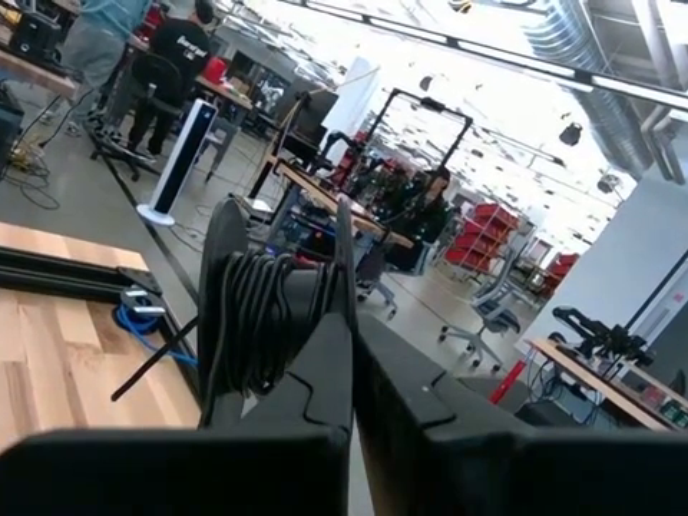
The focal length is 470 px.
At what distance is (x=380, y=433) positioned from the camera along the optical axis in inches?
2.97

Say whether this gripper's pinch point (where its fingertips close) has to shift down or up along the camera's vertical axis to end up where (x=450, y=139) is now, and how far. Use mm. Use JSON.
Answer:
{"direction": "up", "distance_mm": 978}

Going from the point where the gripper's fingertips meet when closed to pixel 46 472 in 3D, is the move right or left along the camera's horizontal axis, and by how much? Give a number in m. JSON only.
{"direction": "left", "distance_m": 0.022}

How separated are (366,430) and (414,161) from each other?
3.897m

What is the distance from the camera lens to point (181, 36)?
3917mm

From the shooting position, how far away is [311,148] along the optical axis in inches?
152.96

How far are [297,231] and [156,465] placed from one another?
351.8 centimetres

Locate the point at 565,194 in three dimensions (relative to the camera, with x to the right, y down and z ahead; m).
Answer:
(2.419, -0.705, 5.288)

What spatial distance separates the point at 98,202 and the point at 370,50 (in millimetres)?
3505

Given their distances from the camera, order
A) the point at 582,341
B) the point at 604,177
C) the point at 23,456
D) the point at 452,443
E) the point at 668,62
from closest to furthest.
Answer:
1. the point at 23,456
2. the point at 452,443
3. the point at 582,341
4. the point at 668,62
5. the point at 604,177

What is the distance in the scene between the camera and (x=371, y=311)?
4.048m

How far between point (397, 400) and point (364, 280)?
3666 millimetres

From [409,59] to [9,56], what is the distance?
435.2 centimetres

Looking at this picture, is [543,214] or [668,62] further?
[543,214]

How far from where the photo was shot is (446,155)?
12.536ft

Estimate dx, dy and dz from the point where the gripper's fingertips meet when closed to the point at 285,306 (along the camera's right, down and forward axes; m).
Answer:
(-0.016, -0.005, 0.012)

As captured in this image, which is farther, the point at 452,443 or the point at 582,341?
the point at 582,341

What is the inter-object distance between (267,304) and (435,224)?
12.533 feet

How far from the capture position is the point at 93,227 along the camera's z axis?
266.9 cm

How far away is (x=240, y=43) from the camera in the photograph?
16.387 ft

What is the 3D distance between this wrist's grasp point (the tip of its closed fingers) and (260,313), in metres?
0.025

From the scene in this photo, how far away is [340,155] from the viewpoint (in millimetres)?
3783

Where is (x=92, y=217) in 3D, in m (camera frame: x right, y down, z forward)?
(-1.595, -0.260, 2.775)

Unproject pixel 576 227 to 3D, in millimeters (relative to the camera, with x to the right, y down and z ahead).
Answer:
(2533, -341, 5276)

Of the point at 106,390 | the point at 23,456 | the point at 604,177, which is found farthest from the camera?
the point at 604,177

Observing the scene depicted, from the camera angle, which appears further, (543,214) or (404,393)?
(543,214)

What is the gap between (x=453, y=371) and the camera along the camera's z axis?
383.0cm
